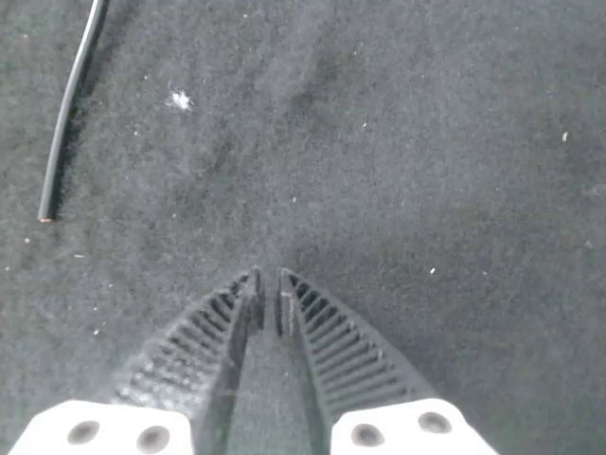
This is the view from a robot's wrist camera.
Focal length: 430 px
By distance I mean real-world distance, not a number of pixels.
Straight-line distance, the spot at (159, 119) to the spot at (423, 219): nine centimetres.
The distance from the camera to the spot at (61, 20) is fifteen centimetres.
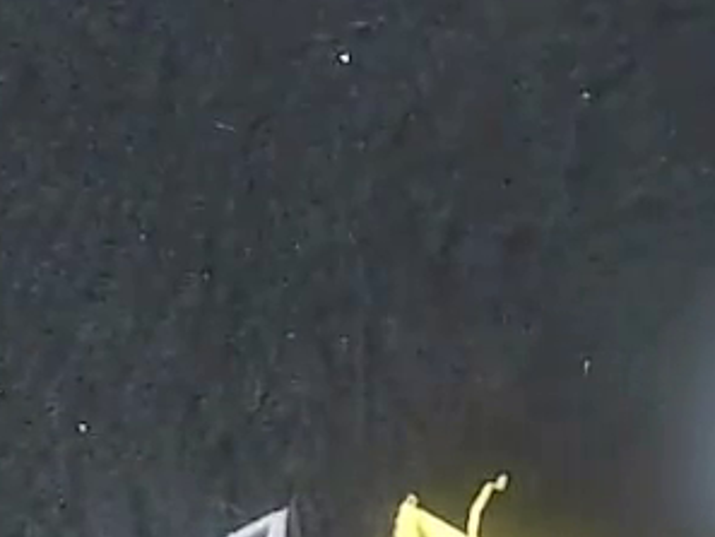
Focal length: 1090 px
Straight-line distance, the spot at (152, 66) to the spot at (6, 509): nine centimetres.
The distance from the camera to the spot at (6, 509) is eighteen centimetres.
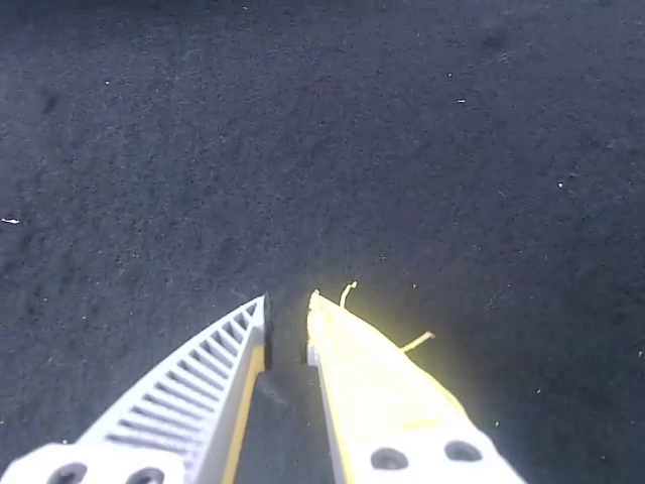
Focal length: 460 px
Straight-line distance, the spot at (493, 265) to the spot at (175, 219): fifteen centimetres.
The distance from the camera to the spot at (493, 265) is nineteen centimetres.
